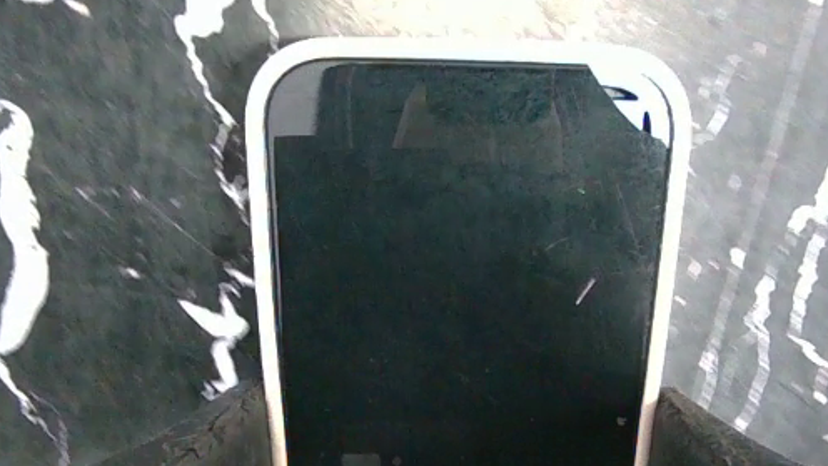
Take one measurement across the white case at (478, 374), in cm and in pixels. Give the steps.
Real size ~ 7.5 cm
Edges: (264, 374), (661, 374)
Size in the image = 661 - 264 = 397 px
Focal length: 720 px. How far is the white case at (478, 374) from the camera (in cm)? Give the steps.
Distance = focal length * real size / size in the image = 720 * 7.5 / 397 = 13.6 cm
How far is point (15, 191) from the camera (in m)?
0.132
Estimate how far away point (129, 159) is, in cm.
13.5
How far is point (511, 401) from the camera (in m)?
0.137
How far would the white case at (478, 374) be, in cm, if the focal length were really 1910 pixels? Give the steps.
Distance = focal length * real size / size in the image = 1910 * 7.5 / 397 = 36.1 cm
